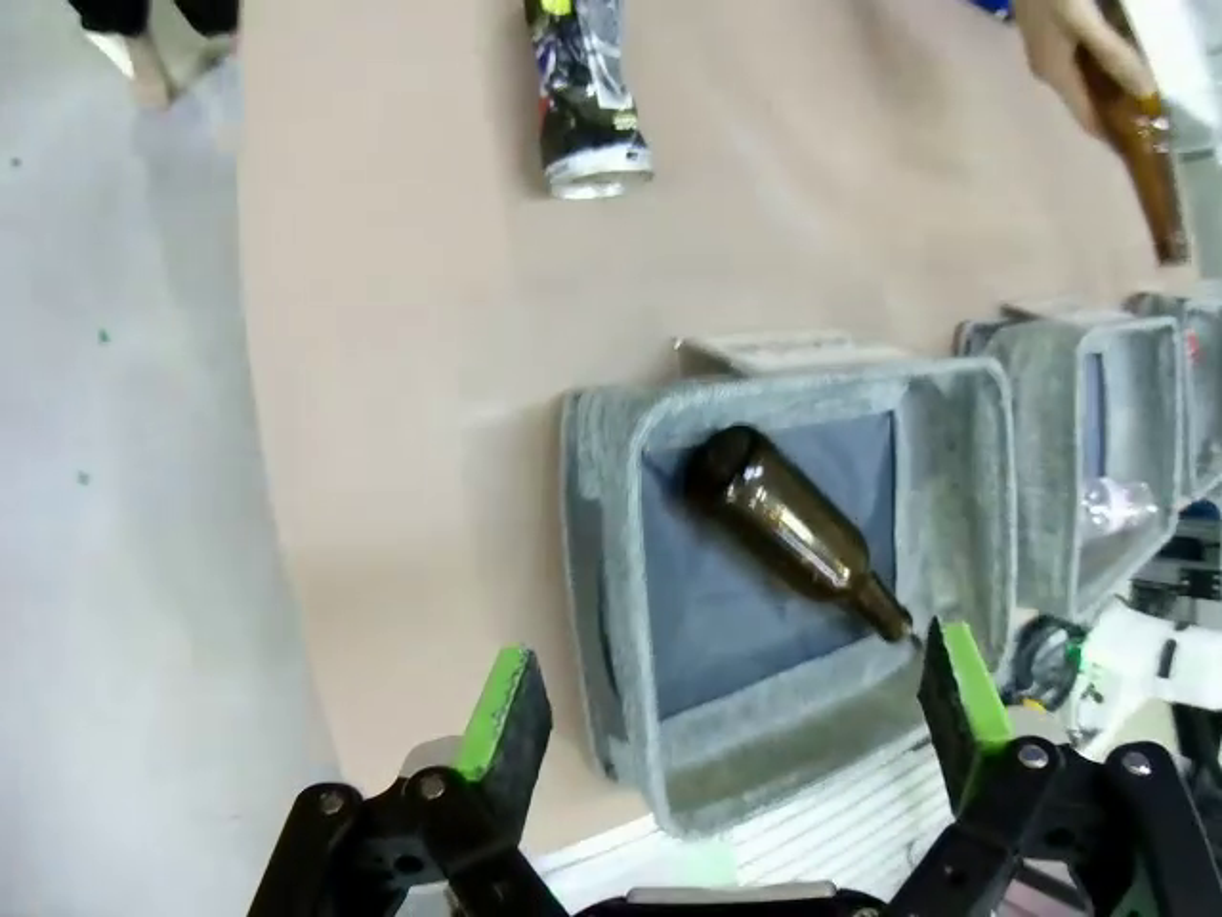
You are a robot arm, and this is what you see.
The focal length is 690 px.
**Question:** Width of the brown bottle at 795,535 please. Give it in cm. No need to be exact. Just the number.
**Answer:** 5

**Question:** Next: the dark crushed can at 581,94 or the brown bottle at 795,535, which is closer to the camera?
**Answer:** dark crushed can

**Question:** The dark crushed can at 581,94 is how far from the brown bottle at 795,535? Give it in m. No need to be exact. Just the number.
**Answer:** 0.26

